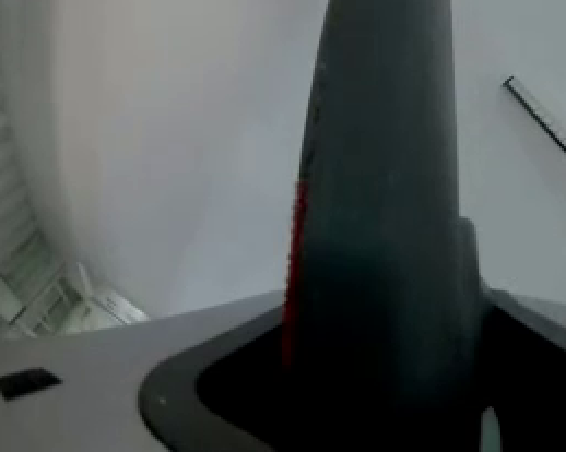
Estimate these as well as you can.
What's the spatial distance between the point at column 300, row 101 and the point at column 112, row 62? Measure in centimetres.
62.9 cm
Depth comparison between the point at column 112, row 62 and the point at column 217, row 5: which is farther?
the point at column 112, row 62
What's the straight distance from the point at column 123, row 234 over to the point at column 127, row 42? Measure in centimetres.
111.0 cm
Which object, the point at column 127, row 42 or the point at column 293, row 27, has more distance to the camera?
the point at column 127, row 42
depth from camera for the point at column 486, row 60
Measure in centimetres.
43.7 cm
Quick one: the point at column 300, row 101 or the point at column 123, row 234, which is farther out from the camera?
the point at column 123, row 234
Kindly provide the distance between the point at column 293, row 27 and the point at column 486, row 60. Measure in centimetres.
37.7 cm
